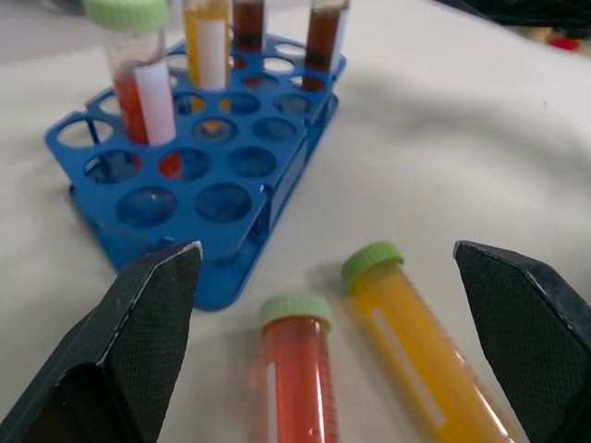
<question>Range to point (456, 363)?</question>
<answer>The camera is 16.5 centimetres from point (456, 363).</answer>
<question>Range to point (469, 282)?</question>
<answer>The camera is 9.6 centimetres from point (469, 282).</answer>
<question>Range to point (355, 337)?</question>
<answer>The camera is 18.6 centimetres from point (355, 337).</answer>
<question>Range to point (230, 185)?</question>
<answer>The camera is 19.5 centimetres from point (230, 185).</answer>
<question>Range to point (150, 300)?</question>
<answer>The camera is 7.1 centimetres from point (150, 300).</answer>
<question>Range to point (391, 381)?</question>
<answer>The camera is 17.1 centimetres from point (391, 381).</answer>
